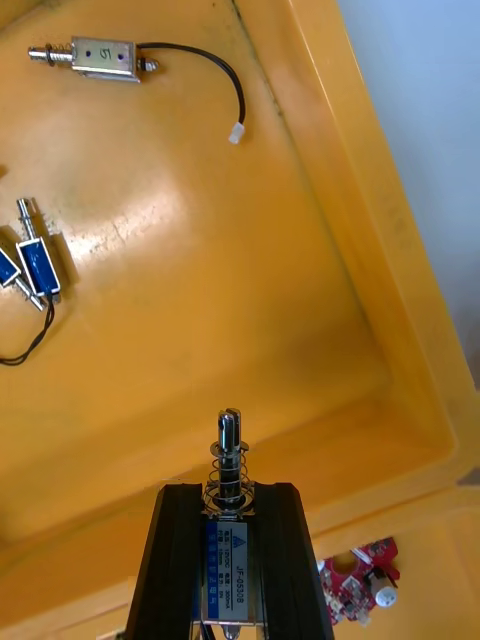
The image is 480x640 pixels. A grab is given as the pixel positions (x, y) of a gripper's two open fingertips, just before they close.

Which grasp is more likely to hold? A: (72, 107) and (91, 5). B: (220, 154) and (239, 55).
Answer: A

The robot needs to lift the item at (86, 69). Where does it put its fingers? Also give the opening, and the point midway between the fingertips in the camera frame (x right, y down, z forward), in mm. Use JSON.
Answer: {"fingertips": [[129, 112], [149, 9]], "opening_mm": 47, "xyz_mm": [-45, -122, 192]}

